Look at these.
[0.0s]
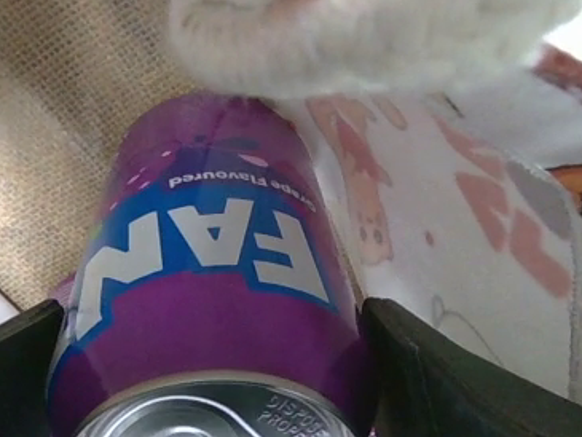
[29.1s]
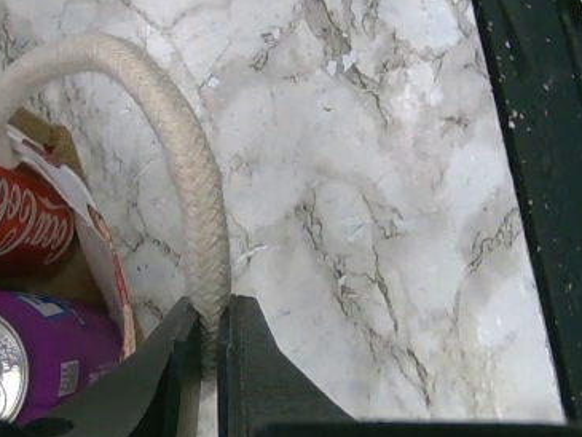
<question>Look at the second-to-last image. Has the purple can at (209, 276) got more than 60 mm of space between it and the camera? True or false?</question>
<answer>True</answer>
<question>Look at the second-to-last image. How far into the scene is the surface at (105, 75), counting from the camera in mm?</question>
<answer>183</answer>
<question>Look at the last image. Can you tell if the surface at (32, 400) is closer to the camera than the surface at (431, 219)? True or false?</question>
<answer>True</answer>
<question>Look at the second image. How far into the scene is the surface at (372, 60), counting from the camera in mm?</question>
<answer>358</answer>
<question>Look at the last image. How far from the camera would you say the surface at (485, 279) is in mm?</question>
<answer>337</answer>
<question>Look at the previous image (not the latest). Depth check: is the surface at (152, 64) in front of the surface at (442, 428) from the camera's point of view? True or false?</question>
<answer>False</answer>
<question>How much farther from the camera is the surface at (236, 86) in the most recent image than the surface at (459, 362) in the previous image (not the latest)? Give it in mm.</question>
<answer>256</answer>
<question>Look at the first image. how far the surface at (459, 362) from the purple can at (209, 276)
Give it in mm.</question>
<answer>45</answer>
